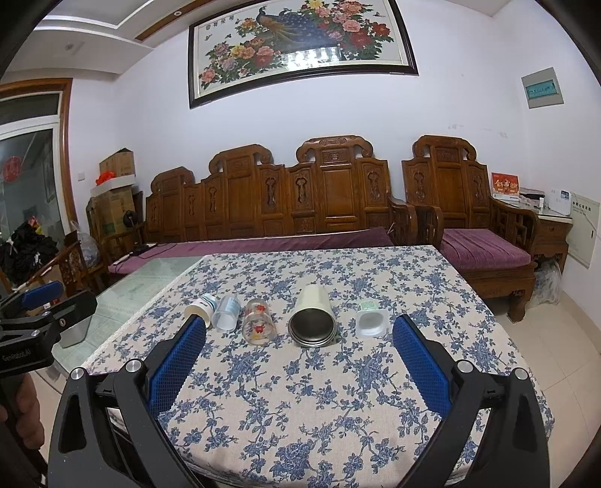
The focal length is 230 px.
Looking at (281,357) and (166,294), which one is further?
(166,294)

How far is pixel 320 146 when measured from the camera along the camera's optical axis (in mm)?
1452

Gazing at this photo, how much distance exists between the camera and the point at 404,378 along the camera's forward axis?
0.313 m

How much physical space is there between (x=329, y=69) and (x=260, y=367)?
69.81 inches

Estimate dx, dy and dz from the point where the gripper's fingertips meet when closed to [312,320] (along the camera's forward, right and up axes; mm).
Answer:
(293, 24, -90)

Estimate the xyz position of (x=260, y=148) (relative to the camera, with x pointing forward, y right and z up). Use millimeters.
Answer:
(1537, -283, 757)

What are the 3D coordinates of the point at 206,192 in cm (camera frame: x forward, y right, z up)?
(170.2, -74.5, 48.3)

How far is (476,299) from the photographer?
0.459 metres

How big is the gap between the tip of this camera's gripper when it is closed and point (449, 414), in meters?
0.096

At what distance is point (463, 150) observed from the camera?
4.049 feet

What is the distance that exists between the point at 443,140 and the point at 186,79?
214.2cm

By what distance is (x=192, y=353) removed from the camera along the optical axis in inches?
3.68

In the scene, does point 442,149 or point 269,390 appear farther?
point 442,149

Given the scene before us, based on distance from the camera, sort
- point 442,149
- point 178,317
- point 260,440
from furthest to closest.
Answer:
1. point 442,149
2. point 178,317
3. point 260,440

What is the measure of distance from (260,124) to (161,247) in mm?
1271

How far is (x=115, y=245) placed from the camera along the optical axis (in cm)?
153.7

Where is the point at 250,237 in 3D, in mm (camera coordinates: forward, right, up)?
(1670, -355, 118)

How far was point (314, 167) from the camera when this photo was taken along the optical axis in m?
1.497

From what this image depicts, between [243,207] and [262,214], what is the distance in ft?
0.515

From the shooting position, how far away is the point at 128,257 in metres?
1.534

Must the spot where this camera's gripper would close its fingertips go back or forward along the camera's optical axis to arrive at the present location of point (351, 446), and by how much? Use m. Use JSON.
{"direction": "forward", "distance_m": 0.093}

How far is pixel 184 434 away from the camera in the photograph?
24.0 cm

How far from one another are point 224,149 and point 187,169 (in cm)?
39.7

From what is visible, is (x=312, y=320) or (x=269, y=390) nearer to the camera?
(x=269, y=390)

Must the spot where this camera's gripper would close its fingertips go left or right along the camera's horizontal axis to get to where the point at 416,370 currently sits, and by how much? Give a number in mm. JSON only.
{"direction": "right", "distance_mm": 50}

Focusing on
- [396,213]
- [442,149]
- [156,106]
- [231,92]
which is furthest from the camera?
[156,106]

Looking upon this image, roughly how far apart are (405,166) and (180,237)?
1852mm
